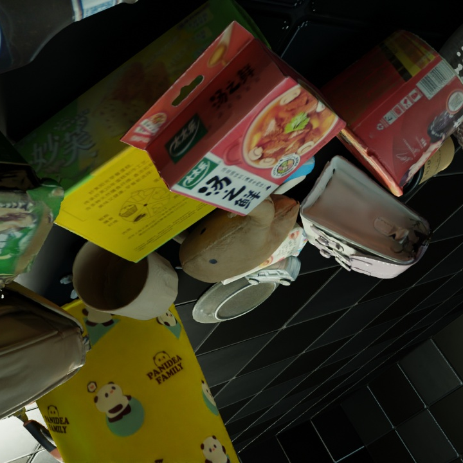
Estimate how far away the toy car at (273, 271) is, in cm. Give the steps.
Edges: (249, 283), (300, 260)
Actual size parallel to the image plane ≈ 8.0 cm
Size in pixels = √((300 - 249)² + (283 - 260)²) = 56 px
Focal length ≈ 590 px
Distance = focal length × actual size / size in pixels = 590 × 8.0 / 56 = 84.3 cm
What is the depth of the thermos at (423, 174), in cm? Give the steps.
Edges: (455, 143), (401, 200)
Actual size parallel to the image plane ≈ 9.9 cm
Size in pixels = √((455 - 401)² + (200 - 143)²) = 79 px
Distance = focal length × actual size / size in pixels = 590 × 9.9 / 79 = 73.9 cm
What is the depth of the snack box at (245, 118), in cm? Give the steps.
Edges: (290, 66), (170, 190)
Actual size parallel to the image plane ≈ 12.4 cm
Size in pixels = √((290 - 170)² + (190 - 66)²) = 173 px
Distance = focal length × actual size / size in pixels = 590 × 12.4 / 173 = 42.3 cm
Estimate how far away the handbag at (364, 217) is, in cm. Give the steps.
Edges: (312, 188), (413, 265)
Actual size parallel to the image plane ≈ 15.7 cm
Size in pixels = √((413 - 312)² + (265 - 188)²) = 127 px
Distance = focal length × actual size / size in pixels = 590 × 15.7 / 127 = 72.9 cm
